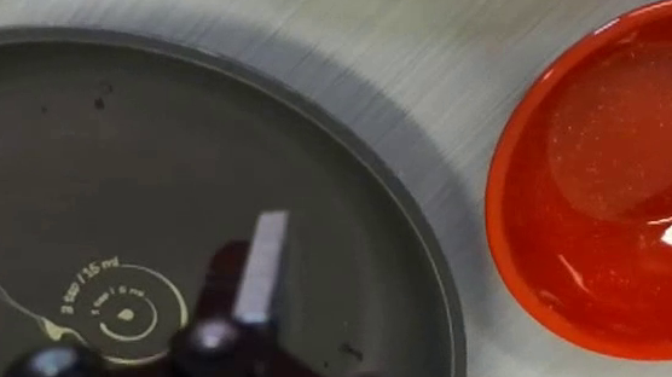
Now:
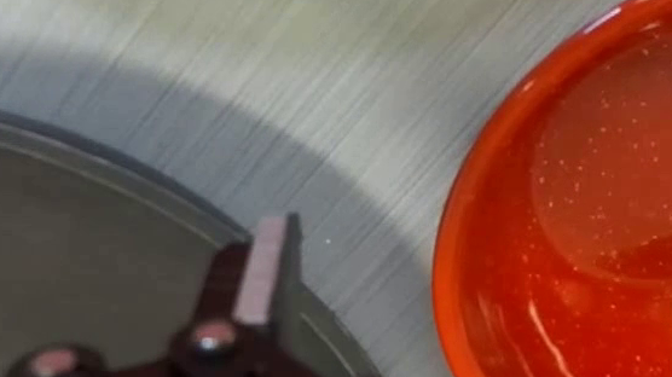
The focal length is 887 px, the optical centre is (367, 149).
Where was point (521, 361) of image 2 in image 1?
[534, 260]
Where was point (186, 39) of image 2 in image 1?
[326, 21]
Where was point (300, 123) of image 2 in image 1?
[394, 86]
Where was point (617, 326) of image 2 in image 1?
[599, 249]
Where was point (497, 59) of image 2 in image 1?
[532, 52]
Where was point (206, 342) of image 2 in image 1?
on the gripper
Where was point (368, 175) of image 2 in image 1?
[436, 127]
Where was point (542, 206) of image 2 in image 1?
[553, 158]
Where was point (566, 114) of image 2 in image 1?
[576, 93]
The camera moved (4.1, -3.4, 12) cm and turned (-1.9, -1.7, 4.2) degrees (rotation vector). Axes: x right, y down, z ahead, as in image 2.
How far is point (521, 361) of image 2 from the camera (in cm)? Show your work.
Match in image 1: (534, 260)
Lens distortion: small
With the camera's turn undone = (534, 260) rotated by (1.9, 1.7, -4.2) degrees = (567, 217)
Parallax in y = 217 - 361 = -144 px
Pixels from centre = 217 - 149 = 68 px
Depth = (focal length * move down - pixels from centre * move ahead) / parallax = (887 * (-3.4) - 68 * 12) / (-144) = (-3015.8 - 816) / (-144) = -3831.8 / (-144) = 26.6 cm
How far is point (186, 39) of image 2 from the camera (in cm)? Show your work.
Match in image 1: (326, 21)
Lens distortion: small
With the camera's turn undone = (326, 21) rotated by (1.9, 1.7, -4.2) degrees = (342, -7)
Parallax in x = 342 - 186 = 156 px
Pixels from centre = 342 - 367 = -25 px
Depth = (focal length * move right - pixels from centre * move ahead) / parallax = (887 * 4.1 - (-25) * 12) / 156 = (3636.7 - (-300)) / 156 = 3936.7 / 156 = 25.2 cm
